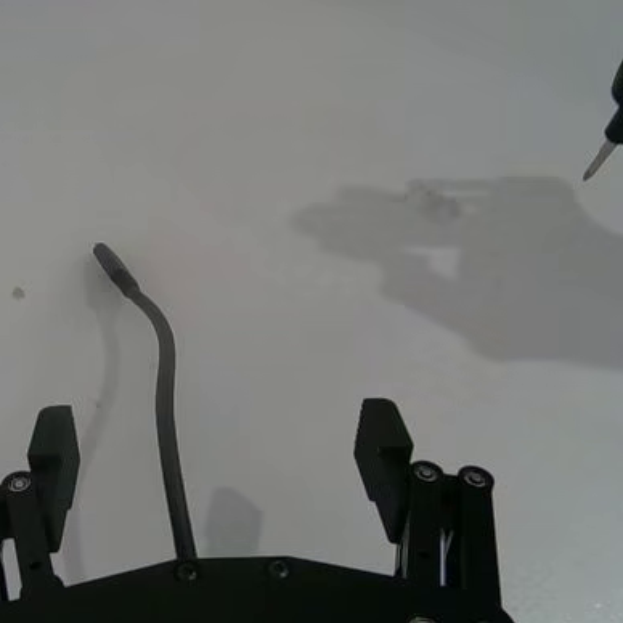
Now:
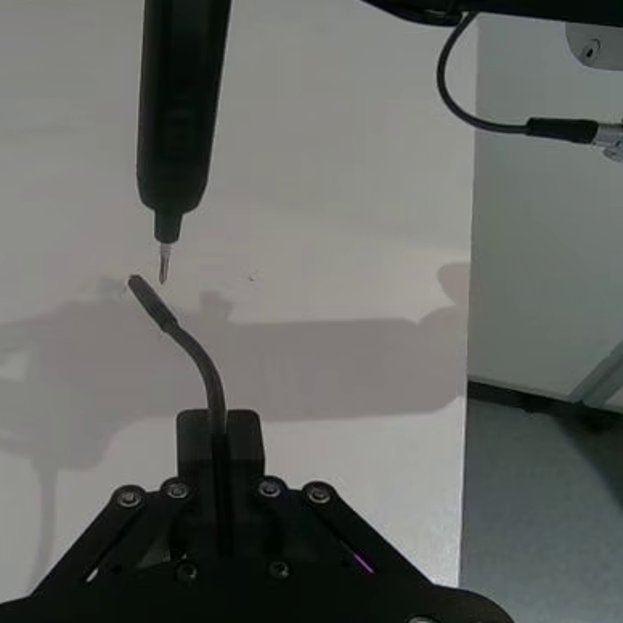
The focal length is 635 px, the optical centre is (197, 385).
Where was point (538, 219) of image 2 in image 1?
out of view
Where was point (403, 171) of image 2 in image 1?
out of view
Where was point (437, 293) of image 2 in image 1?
out of view
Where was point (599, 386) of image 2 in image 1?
out of view
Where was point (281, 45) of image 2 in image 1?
out of view
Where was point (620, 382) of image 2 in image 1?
out of view
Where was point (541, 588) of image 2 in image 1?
out of view
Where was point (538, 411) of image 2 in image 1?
out of view
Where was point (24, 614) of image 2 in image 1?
on the gripper
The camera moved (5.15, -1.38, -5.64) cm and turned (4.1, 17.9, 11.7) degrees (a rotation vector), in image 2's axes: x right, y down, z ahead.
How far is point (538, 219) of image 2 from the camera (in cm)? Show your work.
In image 1: out of view, so can't triangulate
Depth by eye ≈ 91.2 cm
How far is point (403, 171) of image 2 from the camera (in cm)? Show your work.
In image 1: out of view, so can't triangulate
Depth by eye ≈ 45.9 cm
